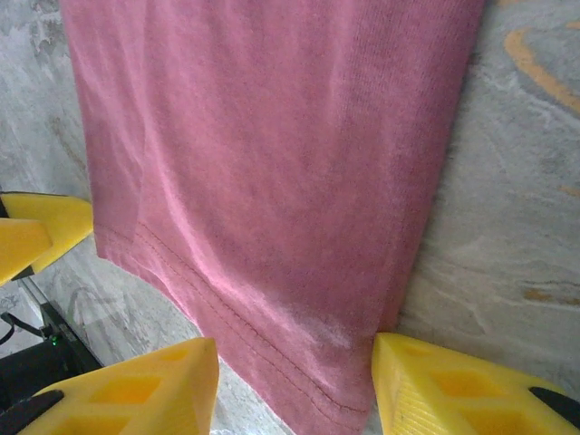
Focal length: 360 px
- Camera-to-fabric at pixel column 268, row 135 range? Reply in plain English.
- Depth: 106 mm.
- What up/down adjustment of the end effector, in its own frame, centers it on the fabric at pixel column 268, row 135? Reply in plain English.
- Shift 49 mm up to line up.
